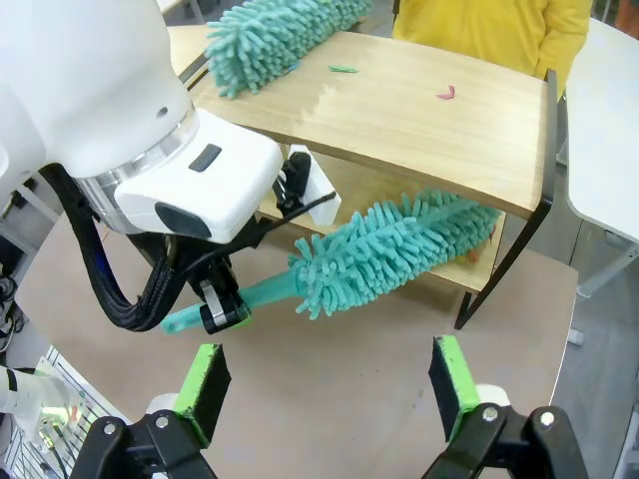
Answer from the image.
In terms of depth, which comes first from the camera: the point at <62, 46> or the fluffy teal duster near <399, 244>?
point at <62, 46>
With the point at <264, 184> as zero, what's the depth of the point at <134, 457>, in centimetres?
-10.3
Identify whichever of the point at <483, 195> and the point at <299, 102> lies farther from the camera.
point at <299, 102>
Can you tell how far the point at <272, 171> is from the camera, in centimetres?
18.9
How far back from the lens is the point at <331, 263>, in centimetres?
35.3
